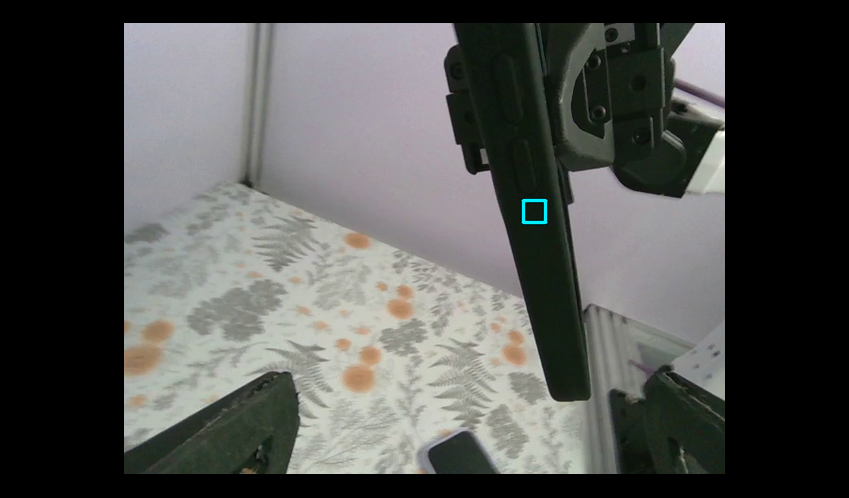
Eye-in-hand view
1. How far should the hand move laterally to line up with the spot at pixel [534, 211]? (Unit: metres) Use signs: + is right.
0.012
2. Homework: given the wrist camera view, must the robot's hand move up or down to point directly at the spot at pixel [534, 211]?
up
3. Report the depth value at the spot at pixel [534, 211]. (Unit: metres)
0.082
